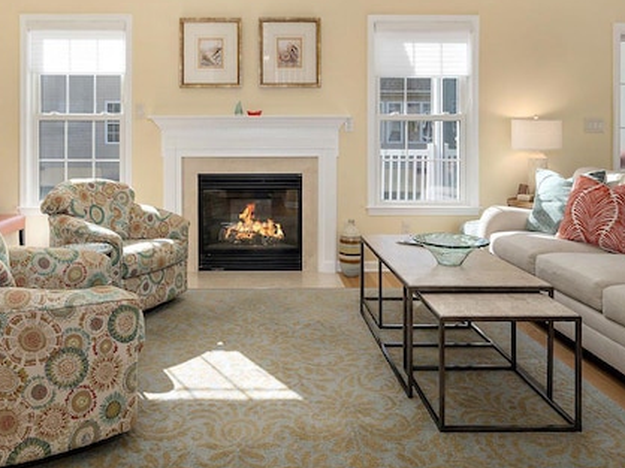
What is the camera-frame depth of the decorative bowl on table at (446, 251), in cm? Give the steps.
Opposite edges: (412, 239), (487, 245)
Real size across the line of sight: about 38.3 cm
Size in pixels = sqrt((487 - 412)^2 + (245 - 239)^2) = 75 px
Focal length: about 610 px
Distance = focal length * real size / size in pixels = 610 * 38.3 / 75 = 311.5 cm
